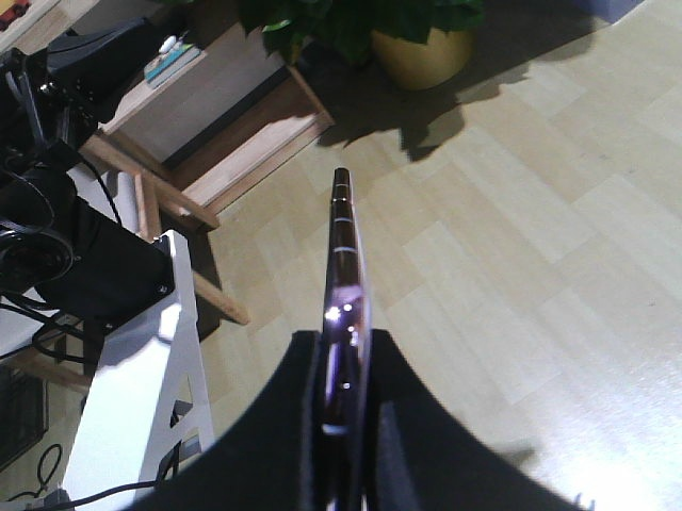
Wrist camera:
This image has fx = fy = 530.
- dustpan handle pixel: No dustpan handle in view
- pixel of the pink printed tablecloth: No pink printed tablecloth in this image
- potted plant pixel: (425, 53)
